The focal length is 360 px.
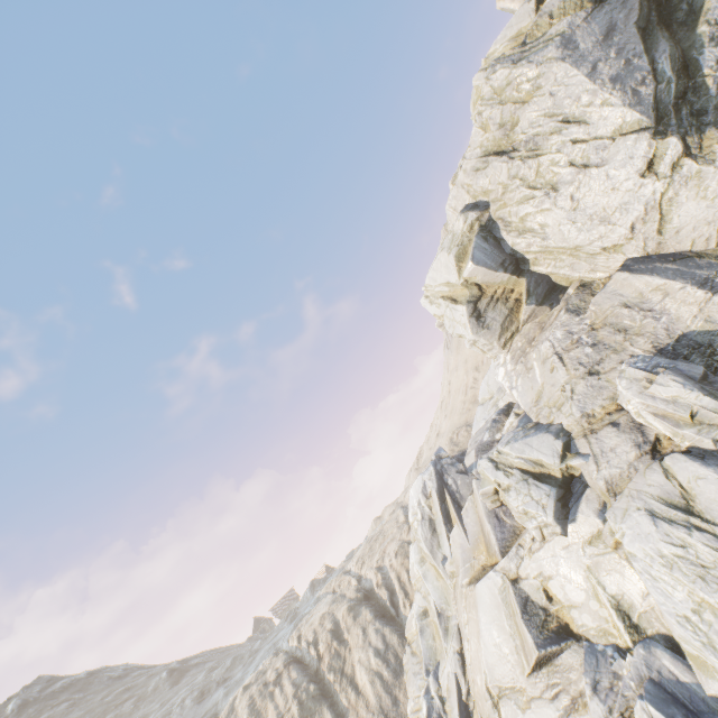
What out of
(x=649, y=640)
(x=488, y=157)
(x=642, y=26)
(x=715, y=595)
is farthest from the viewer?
(x=488, y=157)

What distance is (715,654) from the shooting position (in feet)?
30.3

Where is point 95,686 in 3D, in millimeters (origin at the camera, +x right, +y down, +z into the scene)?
(-57434, 71395, 78375)

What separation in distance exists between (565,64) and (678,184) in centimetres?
768

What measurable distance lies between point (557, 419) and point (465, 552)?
9.26 m

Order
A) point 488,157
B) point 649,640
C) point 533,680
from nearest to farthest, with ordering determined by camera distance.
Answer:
point 649,640
point 533,680
point 488,157

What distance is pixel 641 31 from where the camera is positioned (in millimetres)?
16000

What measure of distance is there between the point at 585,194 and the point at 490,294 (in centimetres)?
775

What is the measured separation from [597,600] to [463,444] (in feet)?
90.0

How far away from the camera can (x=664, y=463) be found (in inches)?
504

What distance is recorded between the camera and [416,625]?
24.0 meters

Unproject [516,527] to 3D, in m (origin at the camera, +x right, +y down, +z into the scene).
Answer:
(7.86, 8.42, 17.91)

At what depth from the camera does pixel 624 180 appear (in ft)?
51.6

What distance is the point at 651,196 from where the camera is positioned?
602 inches

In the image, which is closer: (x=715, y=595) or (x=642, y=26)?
(x=715, y=595)

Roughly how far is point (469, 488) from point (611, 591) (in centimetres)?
932

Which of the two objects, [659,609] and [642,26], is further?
[642,26]

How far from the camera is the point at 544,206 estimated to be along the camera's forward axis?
18812 millimetres

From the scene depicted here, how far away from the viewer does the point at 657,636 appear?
1152 cm

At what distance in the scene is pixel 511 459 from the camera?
18453 mm

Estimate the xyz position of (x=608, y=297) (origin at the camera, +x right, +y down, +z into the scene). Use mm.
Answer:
(11994, -2938, 17250)

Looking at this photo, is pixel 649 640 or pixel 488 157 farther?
pixel 488 157

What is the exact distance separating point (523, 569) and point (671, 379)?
10292mm
